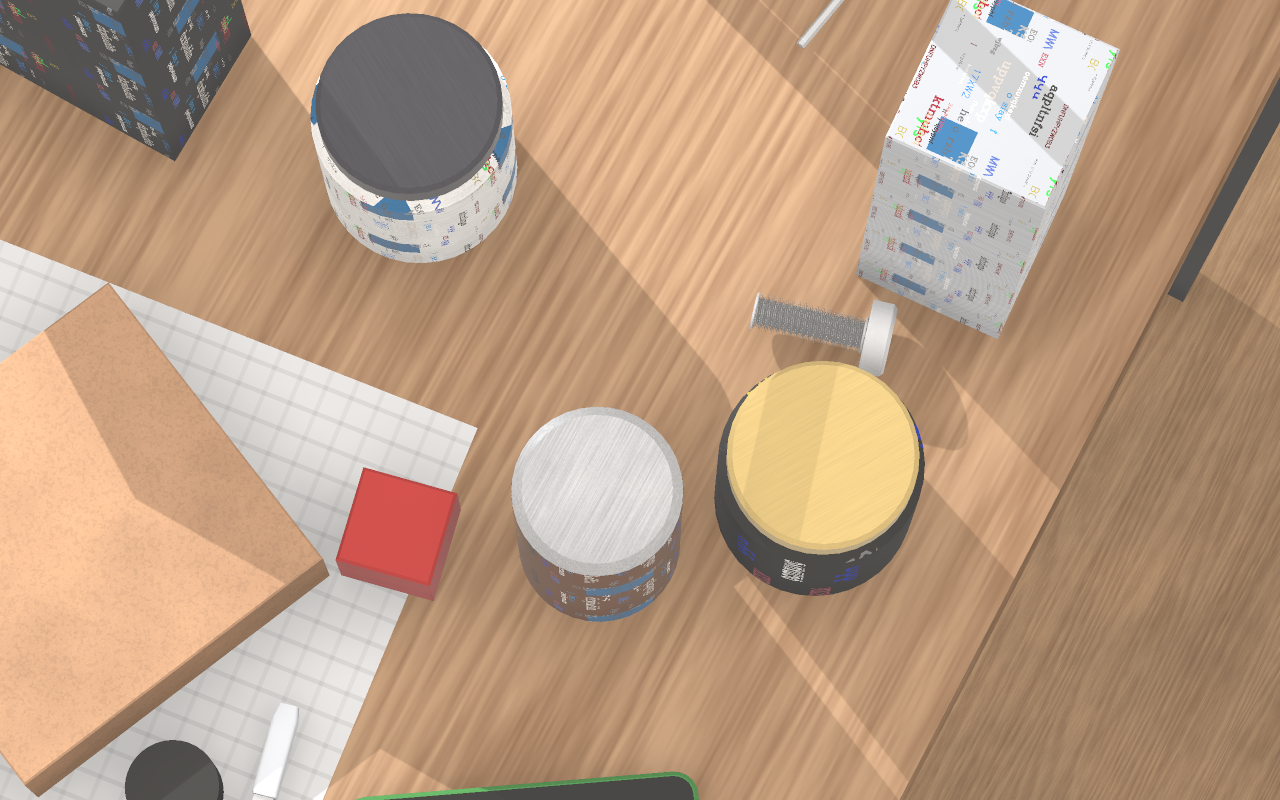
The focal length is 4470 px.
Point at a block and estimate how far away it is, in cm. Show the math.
Position in the image: (398, 534)
Opposite edges: (383, 586), (413, 481)
Size in pixels = sqrt((413 - 383)^2 + (586 - 481)^2) = 109 px
Real size: about 4.4 cm
Depth = focal length * real size / size in pixels = 4470 * 4.4 / 109 = 180.4 cm
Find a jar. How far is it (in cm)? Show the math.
Position in the image: (415, 138)
Opposite edges: (316, 149), (512, 127)
Size in pixels = sqrt((512 - 316)^2 + (149 - 127)^2) = 197 px
Real size: about 7.8 cm
Depth = focal length * real size / size in pixels = 4470 * 7.8 / 197 = 177.0 cm
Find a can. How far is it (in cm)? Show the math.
Position in the image: (598, 513)
Opposite edges: (514, 514), (681, 514)
Size in pixels = 681 - 514 = 167 px
Real size: about 6.4 cm
Depth = focal length * real size / size in pixels = 4470 * 6.4 / 167 = 171.3 cm
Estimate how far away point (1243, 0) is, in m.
1.877
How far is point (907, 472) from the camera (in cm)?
173.5
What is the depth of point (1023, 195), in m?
1.633
